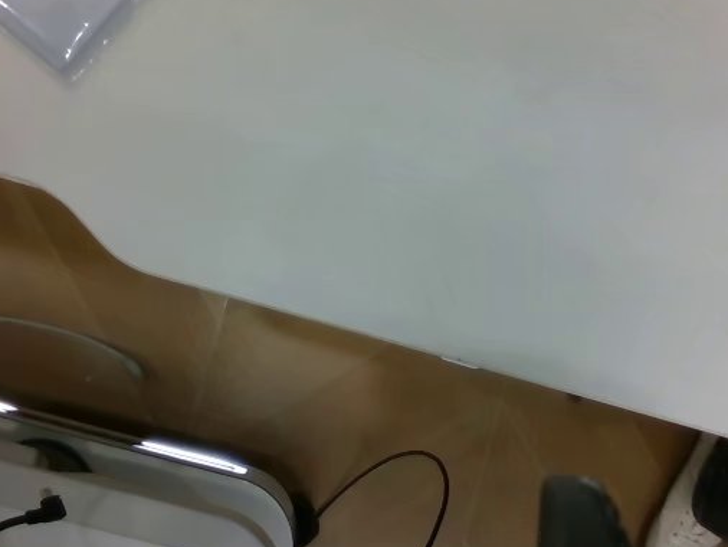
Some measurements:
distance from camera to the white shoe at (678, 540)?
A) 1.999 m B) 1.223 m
B
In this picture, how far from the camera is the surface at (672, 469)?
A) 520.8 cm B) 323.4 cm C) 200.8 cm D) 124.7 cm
D
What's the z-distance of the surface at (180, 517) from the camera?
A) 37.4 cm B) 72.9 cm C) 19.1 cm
B
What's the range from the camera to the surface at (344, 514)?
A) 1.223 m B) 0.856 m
A
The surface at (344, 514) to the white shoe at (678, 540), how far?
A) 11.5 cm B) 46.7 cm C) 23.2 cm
B
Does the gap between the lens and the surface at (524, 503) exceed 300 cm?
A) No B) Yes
A
